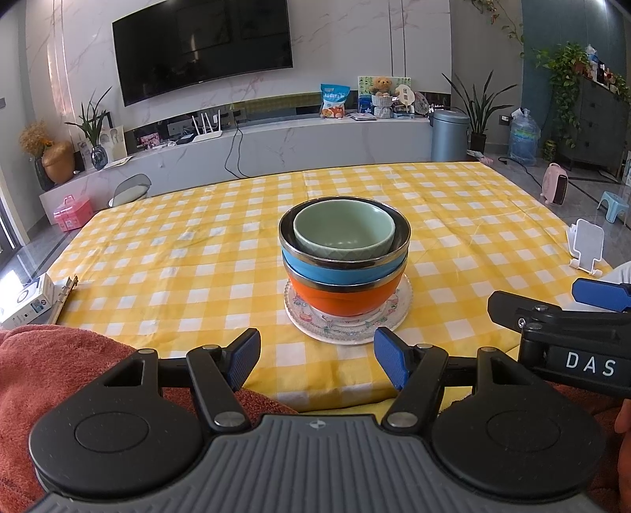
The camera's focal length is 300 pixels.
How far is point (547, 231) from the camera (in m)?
0.441
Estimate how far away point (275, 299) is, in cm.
36.5
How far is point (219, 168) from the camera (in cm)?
177.5
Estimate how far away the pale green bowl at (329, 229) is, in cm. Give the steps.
True span ≈ 9.5 cm
Edges: (294, 229), (394, 229)
Span in the image = 394 − 294 = 100 px
Depth = focal length × true span / span in the image = 300 × 9.5 / 100 = 28.5 cm
